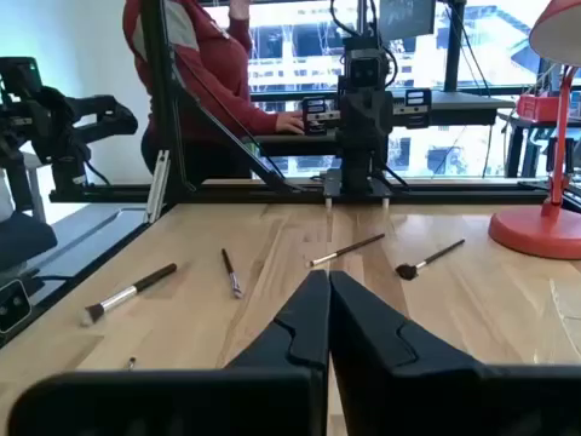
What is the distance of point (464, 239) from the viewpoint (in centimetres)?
58.0

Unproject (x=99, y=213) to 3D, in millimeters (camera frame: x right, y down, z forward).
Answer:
(-401, -9, 830)

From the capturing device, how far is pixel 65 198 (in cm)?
81.5

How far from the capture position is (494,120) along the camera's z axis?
1107mm

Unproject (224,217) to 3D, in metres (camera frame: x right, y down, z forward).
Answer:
(-0.118, -0.001, 0.711)

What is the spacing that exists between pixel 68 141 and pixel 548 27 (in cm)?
77.8

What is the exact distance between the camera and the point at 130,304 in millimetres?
450

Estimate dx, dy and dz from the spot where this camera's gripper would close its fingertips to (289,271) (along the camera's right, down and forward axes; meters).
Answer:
(-0.013, 0.051, 0.402)

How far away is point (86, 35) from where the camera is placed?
2889mm

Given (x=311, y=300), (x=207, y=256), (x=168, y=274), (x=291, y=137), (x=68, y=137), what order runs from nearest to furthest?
(x=311, y=300) → (x=168, y=274) → (x=207, y=256) → (x=68, y=137) → (x=291, y=137)

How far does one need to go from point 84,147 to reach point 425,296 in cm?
69.8

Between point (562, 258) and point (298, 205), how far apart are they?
1.417ft

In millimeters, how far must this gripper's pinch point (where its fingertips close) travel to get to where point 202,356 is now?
292

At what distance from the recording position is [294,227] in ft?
2.147

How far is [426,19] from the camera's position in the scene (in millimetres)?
1082

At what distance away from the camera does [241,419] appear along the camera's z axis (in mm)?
35

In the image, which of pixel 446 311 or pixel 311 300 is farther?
pixel 446 311

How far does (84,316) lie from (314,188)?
0.495m

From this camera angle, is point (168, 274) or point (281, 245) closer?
point (168, 274)

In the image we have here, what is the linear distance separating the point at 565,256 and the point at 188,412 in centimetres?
60.0

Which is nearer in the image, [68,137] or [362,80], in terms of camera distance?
[362,80]

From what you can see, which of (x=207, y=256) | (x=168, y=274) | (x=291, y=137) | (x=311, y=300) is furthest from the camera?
(x=291, y=137)

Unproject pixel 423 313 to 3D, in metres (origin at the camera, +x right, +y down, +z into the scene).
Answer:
(0.140, 0.100, 0.413)

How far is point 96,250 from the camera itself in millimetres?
594

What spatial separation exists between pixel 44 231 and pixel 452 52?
1.717 meters

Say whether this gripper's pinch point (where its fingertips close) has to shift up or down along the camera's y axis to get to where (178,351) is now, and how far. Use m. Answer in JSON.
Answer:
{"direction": "down", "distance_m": 0.108}

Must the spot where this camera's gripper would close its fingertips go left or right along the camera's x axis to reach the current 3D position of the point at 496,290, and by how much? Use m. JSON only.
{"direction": "right", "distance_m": 0.227}
